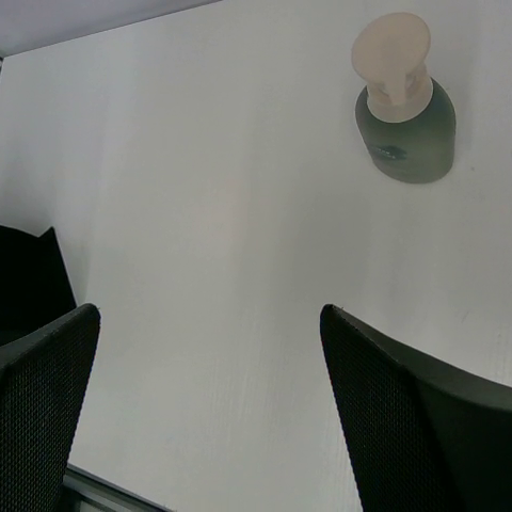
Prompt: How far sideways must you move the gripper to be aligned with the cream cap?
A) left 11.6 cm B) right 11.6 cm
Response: B

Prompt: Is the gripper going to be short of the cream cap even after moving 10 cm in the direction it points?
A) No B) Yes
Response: B

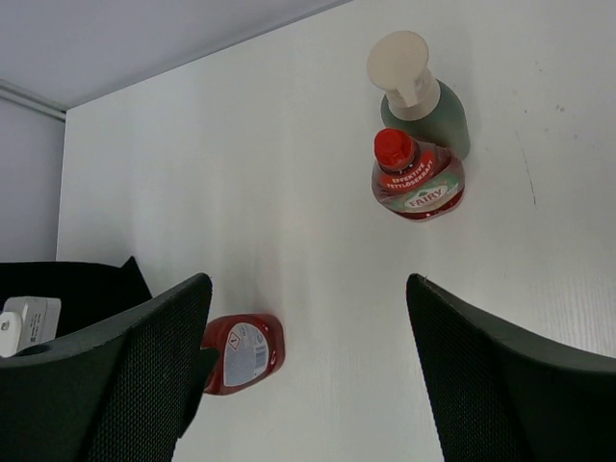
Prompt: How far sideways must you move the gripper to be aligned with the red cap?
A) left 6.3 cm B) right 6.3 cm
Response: B

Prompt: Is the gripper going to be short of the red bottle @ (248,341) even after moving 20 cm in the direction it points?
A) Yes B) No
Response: B

